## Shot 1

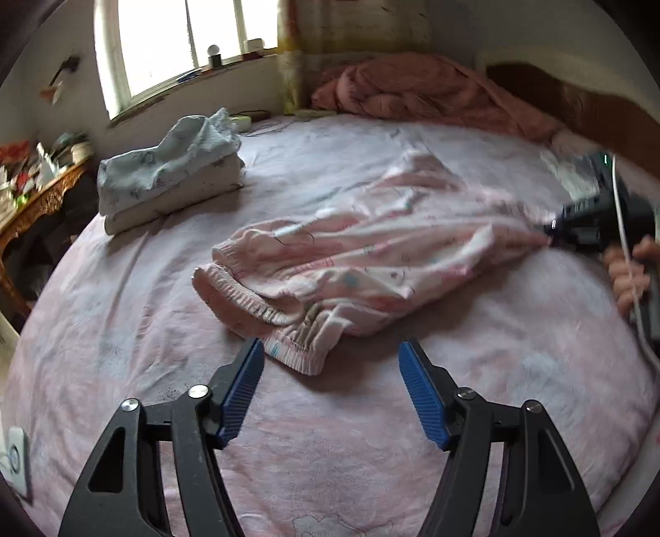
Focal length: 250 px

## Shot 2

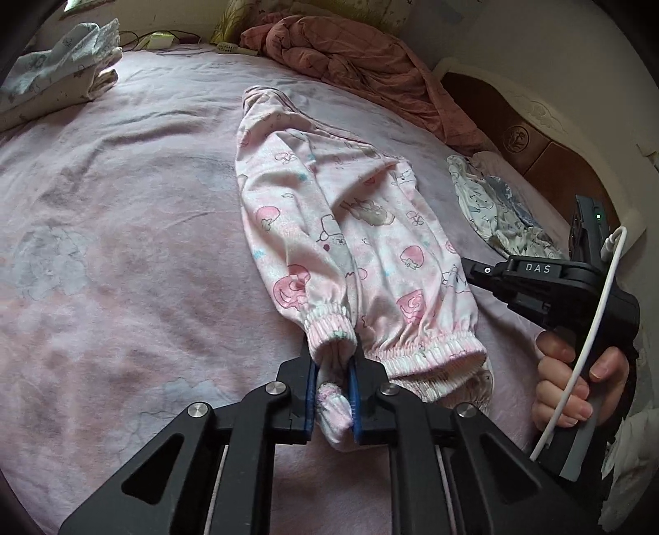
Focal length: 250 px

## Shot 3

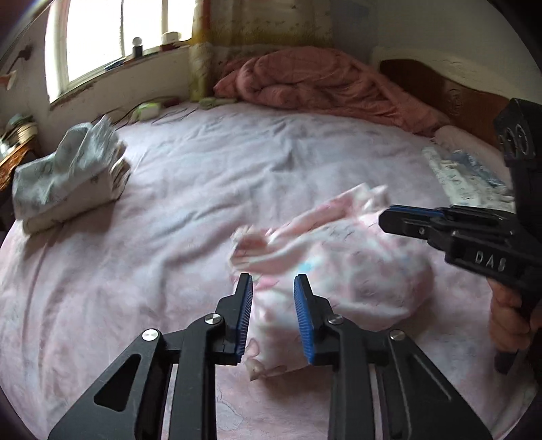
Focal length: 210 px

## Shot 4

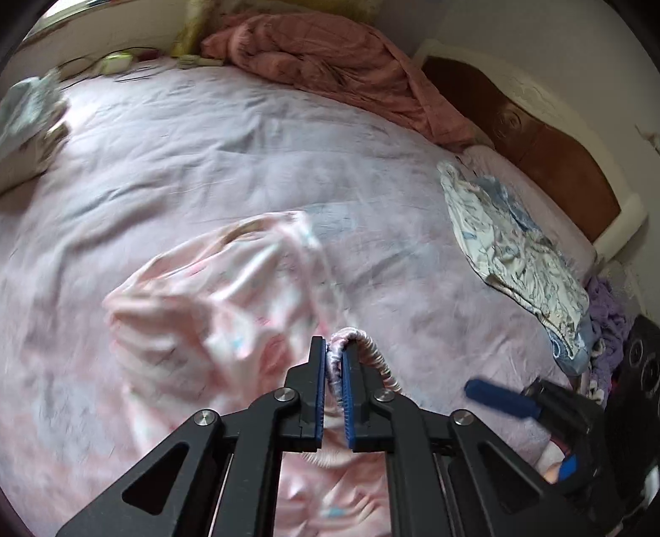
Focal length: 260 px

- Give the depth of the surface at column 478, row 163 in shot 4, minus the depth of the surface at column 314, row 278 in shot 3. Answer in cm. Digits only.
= 54.4
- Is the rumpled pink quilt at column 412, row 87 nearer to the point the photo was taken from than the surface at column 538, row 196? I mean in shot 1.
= no
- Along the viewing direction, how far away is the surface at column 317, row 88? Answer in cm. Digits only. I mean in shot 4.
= 65.6
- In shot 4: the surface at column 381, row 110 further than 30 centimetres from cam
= yes
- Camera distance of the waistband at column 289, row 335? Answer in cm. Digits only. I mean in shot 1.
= 16.1
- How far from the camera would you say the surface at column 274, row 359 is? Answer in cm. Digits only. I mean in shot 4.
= 15.0
